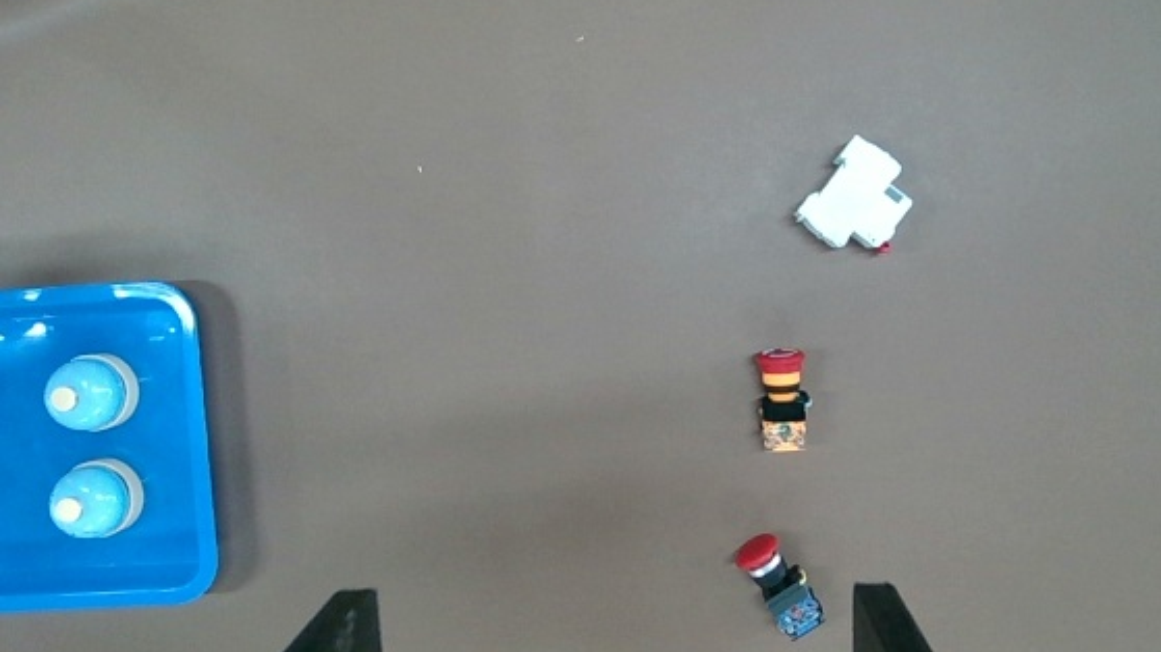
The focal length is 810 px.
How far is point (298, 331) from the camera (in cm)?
66.6
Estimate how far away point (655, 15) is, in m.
0.640
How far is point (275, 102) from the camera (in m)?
0.657
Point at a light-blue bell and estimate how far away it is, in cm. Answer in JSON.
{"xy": [94, 389], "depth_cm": 63.0}
